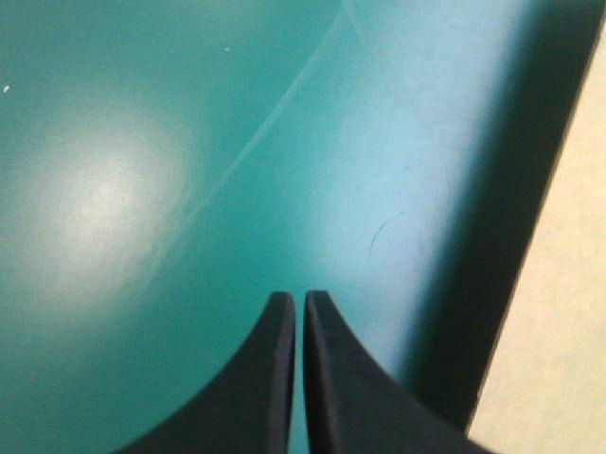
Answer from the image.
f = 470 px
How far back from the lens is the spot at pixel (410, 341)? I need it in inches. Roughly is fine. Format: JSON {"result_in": 8}
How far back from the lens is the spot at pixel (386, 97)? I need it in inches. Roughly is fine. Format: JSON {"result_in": 9}
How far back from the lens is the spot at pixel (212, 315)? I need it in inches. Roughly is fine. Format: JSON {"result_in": 8}
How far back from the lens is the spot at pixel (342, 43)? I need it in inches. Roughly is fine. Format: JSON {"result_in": 9}
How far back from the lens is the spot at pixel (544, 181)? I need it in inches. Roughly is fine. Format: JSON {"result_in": 9}
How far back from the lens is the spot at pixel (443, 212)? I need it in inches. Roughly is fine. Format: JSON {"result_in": 9}
